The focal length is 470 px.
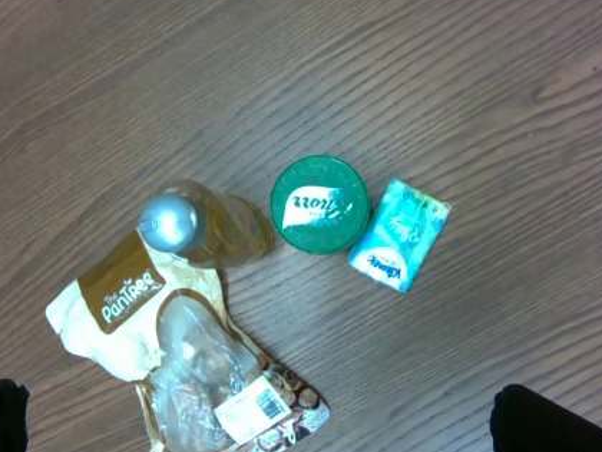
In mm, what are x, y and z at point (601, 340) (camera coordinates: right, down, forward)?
(227, 87, 362)

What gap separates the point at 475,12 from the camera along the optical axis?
0.382m

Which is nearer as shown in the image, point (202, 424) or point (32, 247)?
point (202, 424)

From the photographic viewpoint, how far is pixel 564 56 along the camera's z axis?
1.223 feet

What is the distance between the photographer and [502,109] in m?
0.376

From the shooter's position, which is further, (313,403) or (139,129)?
(139,129)

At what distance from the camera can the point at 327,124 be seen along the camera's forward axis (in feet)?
1.287

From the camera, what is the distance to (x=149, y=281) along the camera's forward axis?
364 millimetres

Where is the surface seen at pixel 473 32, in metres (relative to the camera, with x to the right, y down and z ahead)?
(0.137, -0.154, 0.381)

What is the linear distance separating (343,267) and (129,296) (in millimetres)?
175

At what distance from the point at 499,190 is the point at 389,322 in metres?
0.135

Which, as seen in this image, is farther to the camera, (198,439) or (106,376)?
(106,376)

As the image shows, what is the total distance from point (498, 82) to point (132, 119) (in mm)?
309

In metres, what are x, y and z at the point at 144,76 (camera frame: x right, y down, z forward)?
(-0.142, -0.134, 0.413)

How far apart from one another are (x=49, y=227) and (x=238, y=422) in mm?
249

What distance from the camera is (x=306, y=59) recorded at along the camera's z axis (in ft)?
1.299

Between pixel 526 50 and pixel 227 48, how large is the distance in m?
0.243

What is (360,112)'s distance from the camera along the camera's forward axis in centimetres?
38.9

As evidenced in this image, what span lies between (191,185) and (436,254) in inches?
8.47

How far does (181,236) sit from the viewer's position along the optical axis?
0.236 m

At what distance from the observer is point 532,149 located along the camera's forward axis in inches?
14.67
